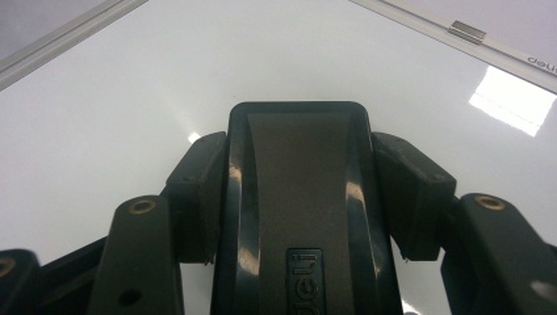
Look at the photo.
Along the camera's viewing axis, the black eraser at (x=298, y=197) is 8 centimetres out.
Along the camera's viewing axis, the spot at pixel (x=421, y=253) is 7 centimetres out.
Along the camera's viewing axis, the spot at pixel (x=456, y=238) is 7 centimetres out.
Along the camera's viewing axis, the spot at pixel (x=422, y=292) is 10 centimetres out.
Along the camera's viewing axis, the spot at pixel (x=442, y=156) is 13 centimetres out.
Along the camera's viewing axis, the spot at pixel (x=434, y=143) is 13 centimetres out.
